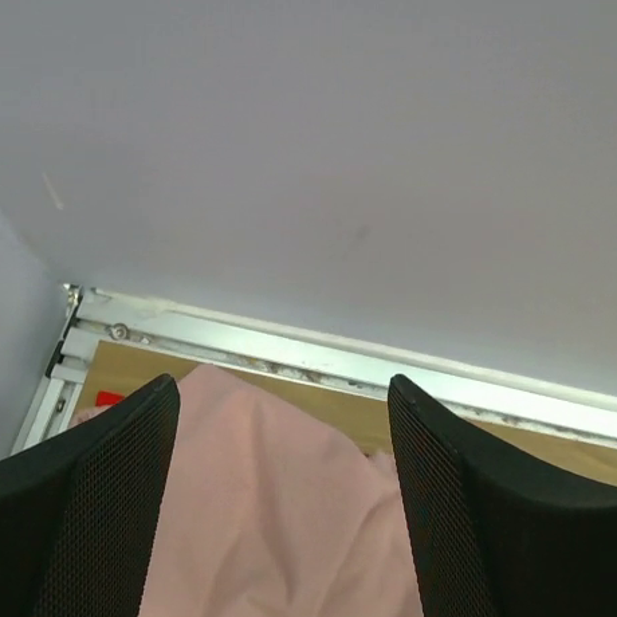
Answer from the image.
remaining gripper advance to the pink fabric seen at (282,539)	0.008 meters.
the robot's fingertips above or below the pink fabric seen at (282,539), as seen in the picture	Above.
